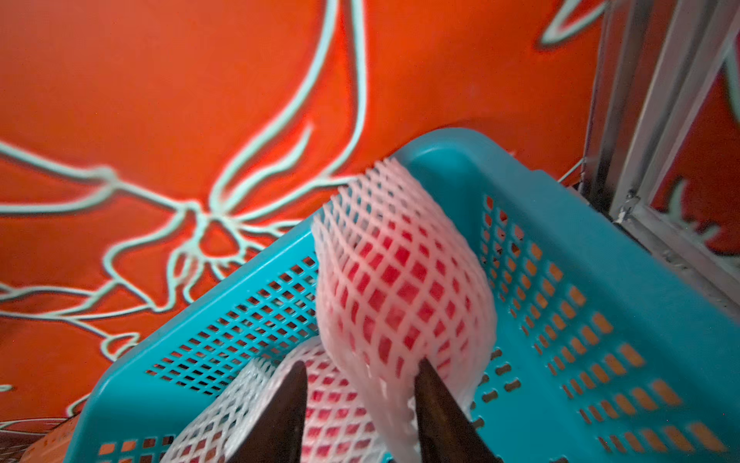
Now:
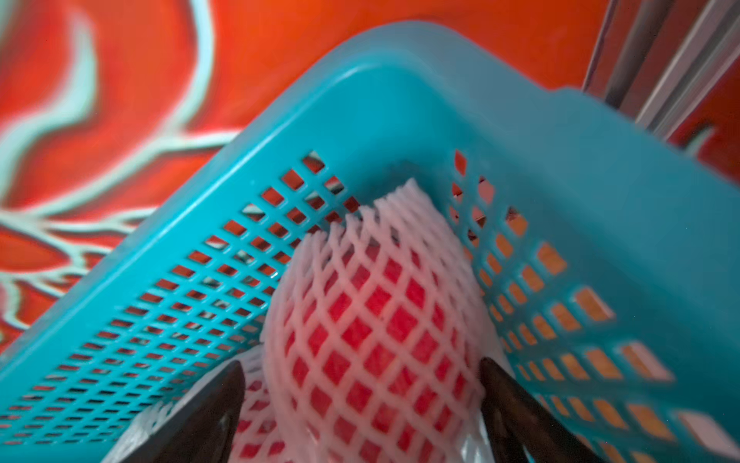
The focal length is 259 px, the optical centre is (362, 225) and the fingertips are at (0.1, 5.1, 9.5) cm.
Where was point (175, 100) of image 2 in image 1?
[332, 160]
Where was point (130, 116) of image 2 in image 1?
[308, 167]
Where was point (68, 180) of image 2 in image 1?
[264, 201]
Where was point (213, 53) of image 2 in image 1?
[358, 138]
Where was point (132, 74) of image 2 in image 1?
[317, 147]
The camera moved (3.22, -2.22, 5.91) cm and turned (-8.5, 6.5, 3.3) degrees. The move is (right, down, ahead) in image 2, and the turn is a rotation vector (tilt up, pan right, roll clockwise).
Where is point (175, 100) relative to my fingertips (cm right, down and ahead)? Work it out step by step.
In image 1: (332, 160)
Lens distortion: small
Without the rotation = (332, 160) rotated by (8.5, -6.5, -3.3) degrees = (294, 118)
Shift in x = 294 − 175 = 119 px
Pixels from centre = 294 − 362 = -68 px
Depth = (focal length × move right − pixels from centre × move ahead) ÷ shift = (259 × 3.22 − (-68) × 5.91) ÷ 119 = (833.98 − (-401.88)) ÷ 119 = 1235.86 ÷ 119 = 10.4 cm
Right of the camera ≈ -7.5 cm
Down from the camera ≈ -4.7 cm
From the fingertips = (right, down, depth) − fingertips = (-7.5, -4.7, 10.4) − (0.1, 5.1, 9.5) = (-7.6, -9.8, 0.9) cm
Between the fingers? no
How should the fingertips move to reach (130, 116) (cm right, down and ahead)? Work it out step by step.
In image 1: (308, 167)
Lens distortion: small
Without the rotation = (308, 167) rotated by (8.5, -6.5, -3.3) degrees = (268, 127)
Shift in x = 268 − 130 = 138 px
Pixels from centre = 268 − 362 = -94 px
Depth = (focal length × move right − pixels from centre × move ahead) ÷ shift = (259 × 3.22 − (-94) × 5.91) ÷ 138 = (833.98 − (-555.54)) ÷ 138 = 1389.52 ÷ 138 = 10.1 cm
Right of the camera ≈ -9.1 cm
Down from the camera ≈ -4.0 cm
From the fingertips = (right, down, depth) − fingertips = (-9.1, -4.0, 10.1) − (0.1, 5.1, 9.5) = (-9.2, -9.1, 0.6) cm
Between the fingers? no
